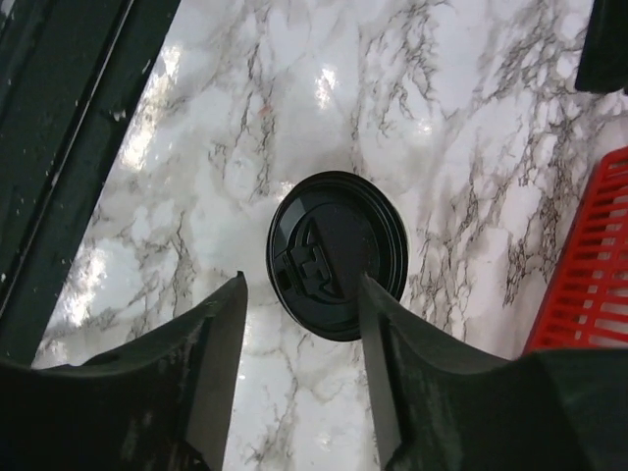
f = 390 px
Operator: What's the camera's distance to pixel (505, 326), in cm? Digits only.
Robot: 38.4
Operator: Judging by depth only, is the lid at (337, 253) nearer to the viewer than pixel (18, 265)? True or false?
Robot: True.
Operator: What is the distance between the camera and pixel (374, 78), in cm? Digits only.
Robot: 34.4
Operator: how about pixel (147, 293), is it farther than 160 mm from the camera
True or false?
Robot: True.
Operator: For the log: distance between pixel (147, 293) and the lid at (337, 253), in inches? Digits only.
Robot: 6.6
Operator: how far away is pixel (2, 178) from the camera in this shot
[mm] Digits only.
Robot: 275
